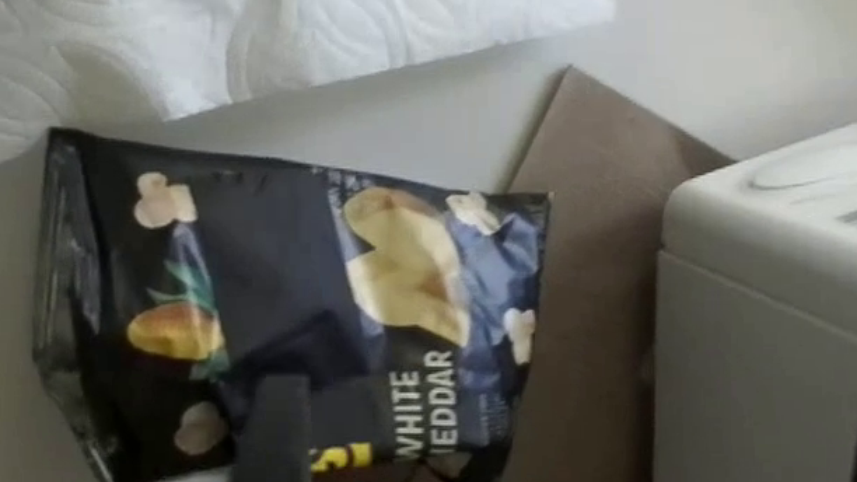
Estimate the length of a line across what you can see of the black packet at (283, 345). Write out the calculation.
Actual size ~ 15.5 cm
Opposite edges: (37, 311), (525, 379)
Size in pixels = sqrt((525 - 37)**2 + (379 - 311)**2) = 493 px
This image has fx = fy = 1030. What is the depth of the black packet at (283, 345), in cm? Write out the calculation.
Depth = focal length * actual size / size in pixels = 1030 * 15.5 / 493 = 32.4 cm
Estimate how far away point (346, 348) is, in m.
0.309
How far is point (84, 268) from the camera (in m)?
0.280
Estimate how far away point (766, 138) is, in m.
0.429
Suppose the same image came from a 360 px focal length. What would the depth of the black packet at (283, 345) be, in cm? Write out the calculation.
Depth = focal length * actual size / size in pixels = 360 * 15.5 / 493 = 11.3 cm
